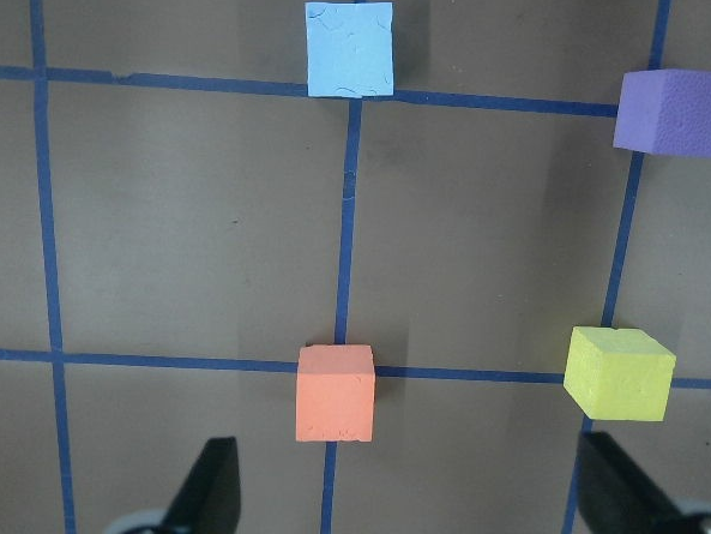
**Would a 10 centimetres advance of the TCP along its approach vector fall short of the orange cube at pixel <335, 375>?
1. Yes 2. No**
1.

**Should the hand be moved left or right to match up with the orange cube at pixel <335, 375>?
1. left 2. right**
1.

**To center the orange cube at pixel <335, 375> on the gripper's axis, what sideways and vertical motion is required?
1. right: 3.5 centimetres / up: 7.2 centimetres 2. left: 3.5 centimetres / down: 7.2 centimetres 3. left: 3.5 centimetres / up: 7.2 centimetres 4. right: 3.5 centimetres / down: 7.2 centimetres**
2.

